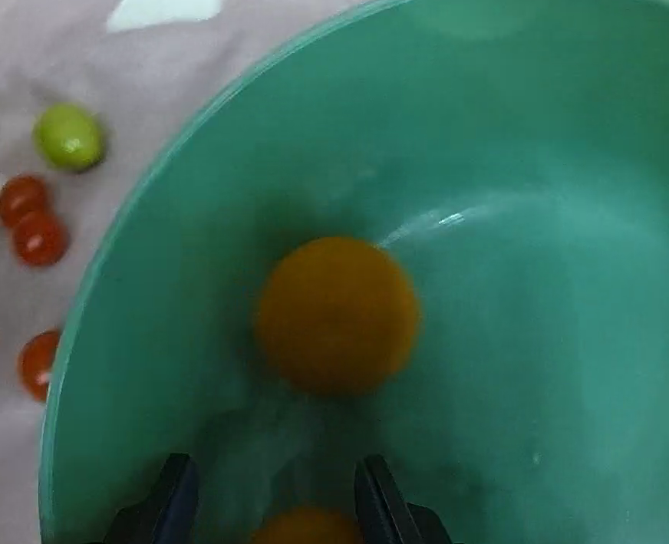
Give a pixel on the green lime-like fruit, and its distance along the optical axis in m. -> x=70, y=136, 0.197 m
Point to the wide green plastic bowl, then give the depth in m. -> x=625, y=204, 0.141 m
